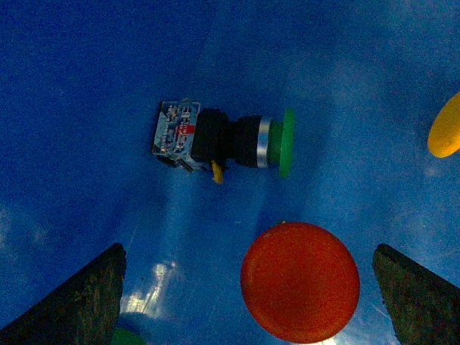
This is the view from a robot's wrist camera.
[request] Which way, right or left, is the wrong direction to pan the camera to centre the red button at (300, 282)?
[reply] Left.
[request] If the camera photo were rotated 180 degrees, which side of the green button at (225, 141) would the red button at (300, 282) appear on: left or right?
[reply] Left.
[request] If a cord tied at the lens exactly reached the green button at (225, 141), would it be too short for the red button at (300, 282)?
[reply] No.
[request] Does `assert z(the red button at (300, 282)) <= z(the green button at (225, 141))` pass, with z the distance along the camera's optical axis?
[reply] Yes.
